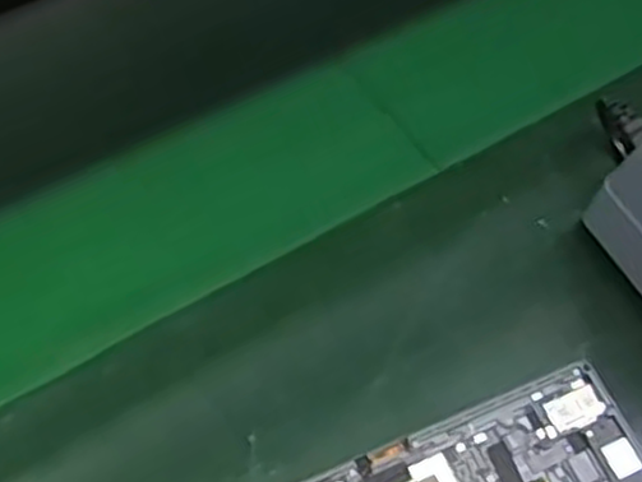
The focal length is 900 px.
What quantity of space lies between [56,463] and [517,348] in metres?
0.261

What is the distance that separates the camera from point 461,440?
1.429 feet

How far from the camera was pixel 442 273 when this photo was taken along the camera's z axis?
1.777 feet

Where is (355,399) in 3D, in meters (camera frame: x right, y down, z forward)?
(0.020, 0.091, 0.507)

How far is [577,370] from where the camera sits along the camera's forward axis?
45.0 cm

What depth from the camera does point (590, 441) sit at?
1.415ft

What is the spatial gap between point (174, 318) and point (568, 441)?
233mm

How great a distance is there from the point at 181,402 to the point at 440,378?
0.478ft

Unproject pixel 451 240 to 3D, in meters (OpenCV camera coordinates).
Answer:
(0.081, 0.000, 0.553)

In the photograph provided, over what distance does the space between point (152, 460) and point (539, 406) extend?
0.687 feet

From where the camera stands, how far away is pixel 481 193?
0.573 meters

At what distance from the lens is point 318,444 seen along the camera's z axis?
19.51 inches

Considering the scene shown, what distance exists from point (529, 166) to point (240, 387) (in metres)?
0.232

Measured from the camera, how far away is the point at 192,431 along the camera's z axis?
1.640 ft

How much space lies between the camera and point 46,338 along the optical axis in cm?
66.5

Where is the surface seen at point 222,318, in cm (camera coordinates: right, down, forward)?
(-5.5, 4.6, 52.8)

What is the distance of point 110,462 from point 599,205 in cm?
31.1

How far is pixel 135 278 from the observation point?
694 millimetres

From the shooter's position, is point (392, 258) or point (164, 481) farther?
point (392, 258)
